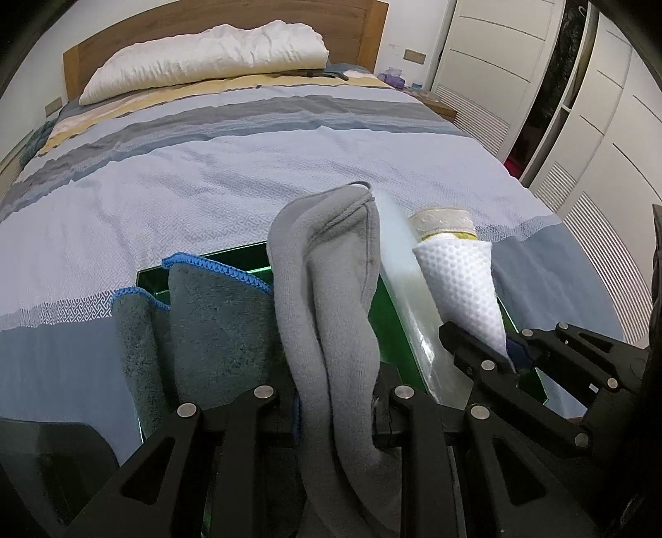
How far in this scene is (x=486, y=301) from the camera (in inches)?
4.44

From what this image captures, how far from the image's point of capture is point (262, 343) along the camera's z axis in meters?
0.110

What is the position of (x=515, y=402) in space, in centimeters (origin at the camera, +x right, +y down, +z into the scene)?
(6.8, 4.6, 6.7)

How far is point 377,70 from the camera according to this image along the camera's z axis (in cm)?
110.7

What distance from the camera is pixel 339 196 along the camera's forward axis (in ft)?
0.400

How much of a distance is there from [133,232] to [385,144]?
0.409 metres

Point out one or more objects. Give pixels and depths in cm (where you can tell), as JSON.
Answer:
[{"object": "clear divider", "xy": [408, 286]}, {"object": "green box", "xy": [248, 259], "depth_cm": 18.6}, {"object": "grey fleece cloth", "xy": [327, 290], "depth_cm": 10.3}]

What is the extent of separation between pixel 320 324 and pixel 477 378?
7.5 cm

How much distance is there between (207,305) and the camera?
0.345 ft

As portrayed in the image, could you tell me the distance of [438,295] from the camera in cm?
13.2

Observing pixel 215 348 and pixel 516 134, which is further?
pixel 516 134

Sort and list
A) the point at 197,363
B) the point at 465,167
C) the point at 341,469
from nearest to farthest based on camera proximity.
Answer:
1. the point at 341,469
2. the point at 197,363
3. the point at 465,167

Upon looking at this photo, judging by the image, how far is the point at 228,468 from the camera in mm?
47

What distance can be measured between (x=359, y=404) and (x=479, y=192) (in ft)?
1.320

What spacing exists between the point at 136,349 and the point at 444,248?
166 millimetres

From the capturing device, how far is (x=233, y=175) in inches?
11.19

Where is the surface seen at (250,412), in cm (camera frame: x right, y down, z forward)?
(-2.7, 4.4, 7.2)

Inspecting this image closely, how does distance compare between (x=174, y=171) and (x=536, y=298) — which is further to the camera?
(x=174, y=171)
